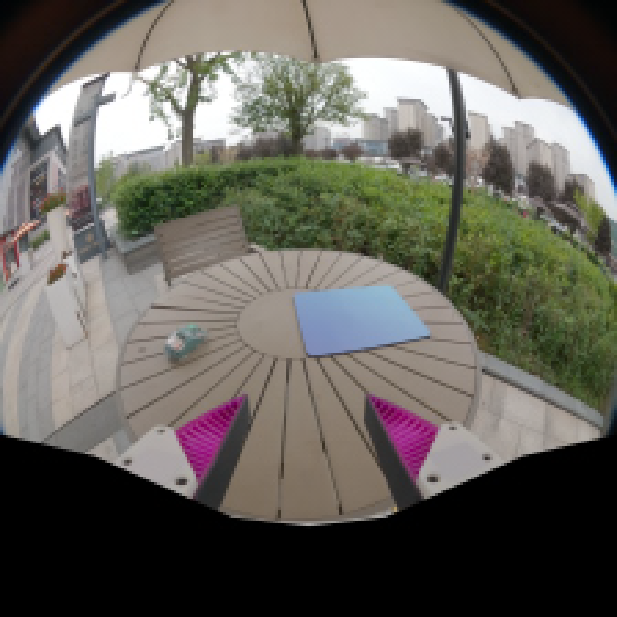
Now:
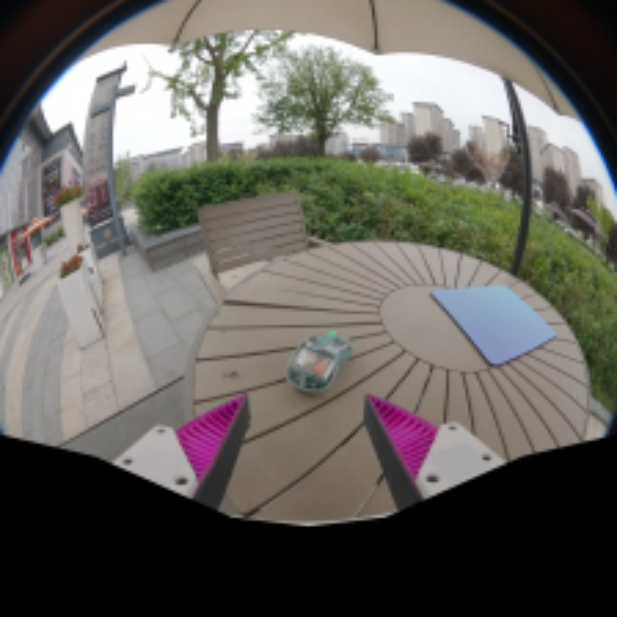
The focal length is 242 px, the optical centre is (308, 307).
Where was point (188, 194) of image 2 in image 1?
[161, 199]
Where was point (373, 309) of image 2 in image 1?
[237, 310]
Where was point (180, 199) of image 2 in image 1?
[154, 205]
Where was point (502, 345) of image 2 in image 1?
[335, 340]
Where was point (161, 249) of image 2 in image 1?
[136, 253]
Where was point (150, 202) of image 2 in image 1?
[126, 208]
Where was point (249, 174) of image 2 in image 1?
[219, 177]
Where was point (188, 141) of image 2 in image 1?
[168, 142]
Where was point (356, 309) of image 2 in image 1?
[226, 310]
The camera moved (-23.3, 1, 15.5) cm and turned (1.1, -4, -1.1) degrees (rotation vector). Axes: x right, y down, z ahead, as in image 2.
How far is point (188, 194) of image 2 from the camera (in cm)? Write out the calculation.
Same point in image 1: (161, 199)
Lens distortion: too large to triangulate
Depth: about 260.2 cm
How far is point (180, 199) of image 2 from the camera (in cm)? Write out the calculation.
Same point in image 1: (154, 205)
Lens distortion: too large to triangulate
Depth: about 258.2 cm
